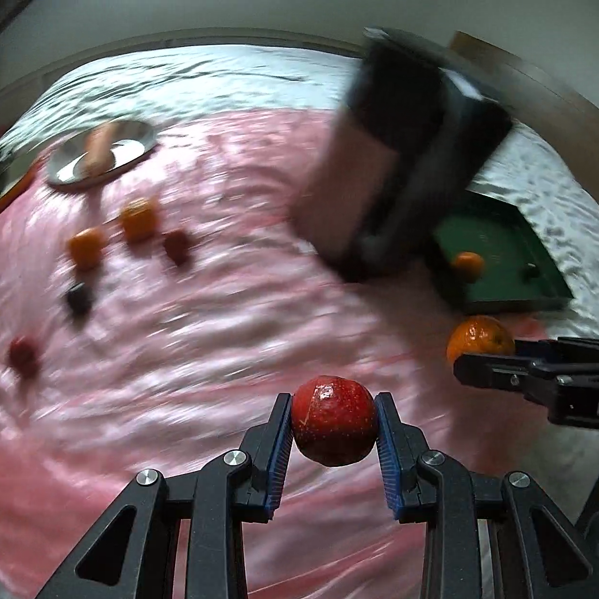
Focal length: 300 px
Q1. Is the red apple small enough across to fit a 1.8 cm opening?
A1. Nope.

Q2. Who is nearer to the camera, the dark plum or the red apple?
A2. red apple

